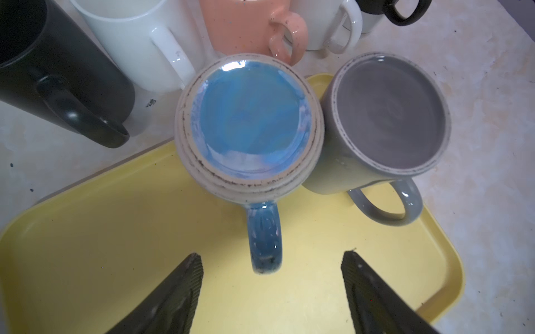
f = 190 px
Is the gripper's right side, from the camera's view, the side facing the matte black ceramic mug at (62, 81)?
no
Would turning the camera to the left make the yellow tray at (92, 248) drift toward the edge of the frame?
no
